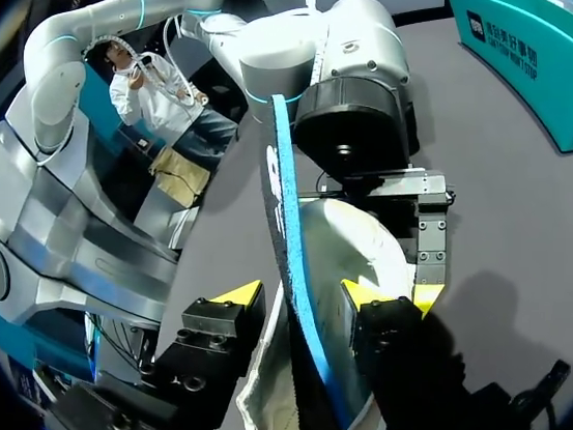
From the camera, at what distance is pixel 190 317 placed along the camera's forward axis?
0.08 m

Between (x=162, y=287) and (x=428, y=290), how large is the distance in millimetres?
691

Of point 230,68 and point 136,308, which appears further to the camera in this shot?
point 136,308

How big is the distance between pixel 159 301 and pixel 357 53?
73.6 cm

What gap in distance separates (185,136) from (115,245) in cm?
102.1

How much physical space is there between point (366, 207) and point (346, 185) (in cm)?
2.3

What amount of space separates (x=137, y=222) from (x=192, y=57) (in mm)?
2565

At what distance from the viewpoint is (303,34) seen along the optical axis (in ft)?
0.62

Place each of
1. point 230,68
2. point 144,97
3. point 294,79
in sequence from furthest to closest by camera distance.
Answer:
point 144,97 > point 230,68 > point 294,79

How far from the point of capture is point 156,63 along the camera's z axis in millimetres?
967

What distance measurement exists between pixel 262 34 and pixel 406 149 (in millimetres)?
209

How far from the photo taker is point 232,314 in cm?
8.3

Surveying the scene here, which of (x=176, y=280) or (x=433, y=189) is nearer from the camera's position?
(x=433, y=189)

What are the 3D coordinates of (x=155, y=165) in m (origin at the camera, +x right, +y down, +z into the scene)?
(-1.196, -0.433, 1.714)

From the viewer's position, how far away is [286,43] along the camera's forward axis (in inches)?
7.43

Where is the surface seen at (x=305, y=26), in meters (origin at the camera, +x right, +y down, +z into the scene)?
(0.017, -0.223, 0.189)

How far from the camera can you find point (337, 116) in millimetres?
103

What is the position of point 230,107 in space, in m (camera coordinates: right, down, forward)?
(-0.874, -1.616, 2.978)

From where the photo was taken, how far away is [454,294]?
5.14 inches

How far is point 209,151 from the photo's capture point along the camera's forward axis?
4.799ft

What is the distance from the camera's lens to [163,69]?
1015 mm

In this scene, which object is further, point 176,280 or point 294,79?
point 176,280

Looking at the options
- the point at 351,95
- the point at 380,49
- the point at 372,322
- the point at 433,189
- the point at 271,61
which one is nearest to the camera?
the point at 372,322
